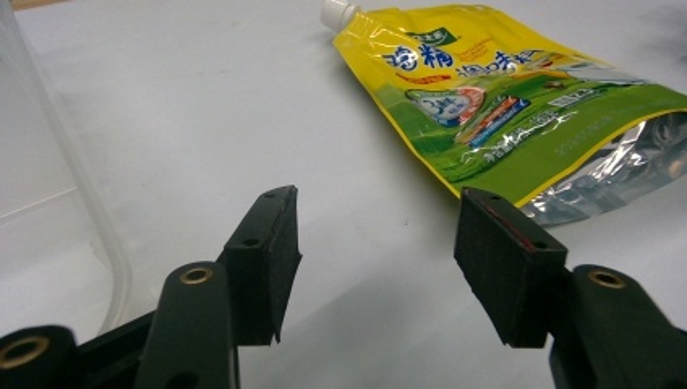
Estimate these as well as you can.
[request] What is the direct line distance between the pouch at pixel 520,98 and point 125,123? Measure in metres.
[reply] 0.193 m
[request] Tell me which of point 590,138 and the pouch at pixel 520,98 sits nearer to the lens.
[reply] Point 590,138
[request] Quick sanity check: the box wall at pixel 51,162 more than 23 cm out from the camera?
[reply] No
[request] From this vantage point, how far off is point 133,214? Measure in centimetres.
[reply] 14.4 cm
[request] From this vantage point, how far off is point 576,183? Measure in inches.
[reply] 5.5 in
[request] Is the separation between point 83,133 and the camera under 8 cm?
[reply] No
